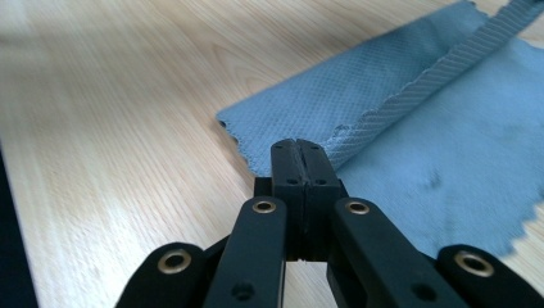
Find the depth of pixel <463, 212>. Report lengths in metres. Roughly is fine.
0.12
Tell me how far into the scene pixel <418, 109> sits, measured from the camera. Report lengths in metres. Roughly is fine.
0.17
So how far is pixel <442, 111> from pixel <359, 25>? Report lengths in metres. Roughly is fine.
0.11
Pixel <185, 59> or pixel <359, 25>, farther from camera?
pixel <359, 25>
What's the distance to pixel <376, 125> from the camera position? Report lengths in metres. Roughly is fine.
0.14
